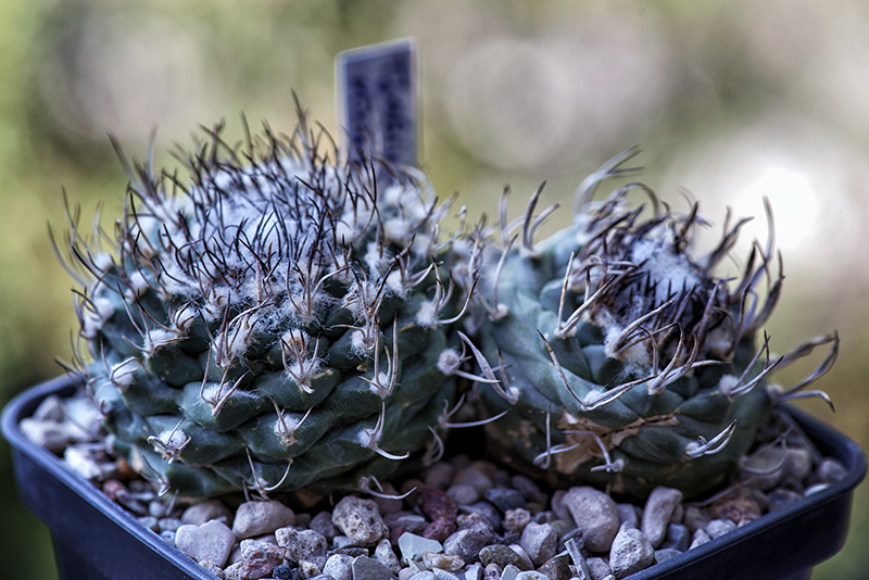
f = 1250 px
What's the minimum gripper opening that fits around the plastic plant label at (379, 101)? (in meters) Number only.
0.012
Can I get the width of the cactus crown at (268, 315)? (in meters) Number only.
0.046
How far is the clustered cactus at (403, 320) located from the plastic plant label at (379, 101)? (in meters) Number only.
0.050
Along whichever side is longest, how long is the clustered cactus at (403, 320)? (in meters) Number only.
0.093
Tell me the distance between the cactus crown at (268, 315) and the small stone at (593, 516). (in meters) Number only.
0.047
